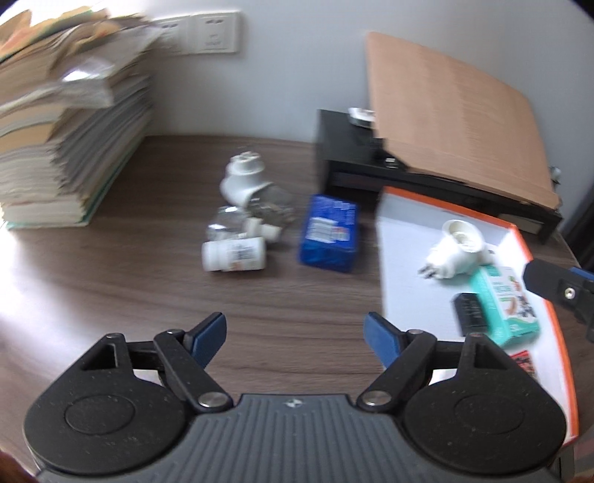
(1) depth of the blue box seen at x=328, y=234
In centimeters, please.
Solution: 29 cm
(2) At what distance from the camera does the white plug adapter seen at x=245, y=182 appear? In centimeters, please.
Solution: 32 cm
(3) If I drew a straight line from the dark wooden desk seen at x=111, y=282 to the white socket adapter seen at x=454, y=252, how long would it be? In centimeters, please.
Solution: 38 cm
(4) is the white socket adapter seen at x=454, y=252 closer than 20 cm to the camera
Write 1 for yes and 0 for no.
Solution: 0
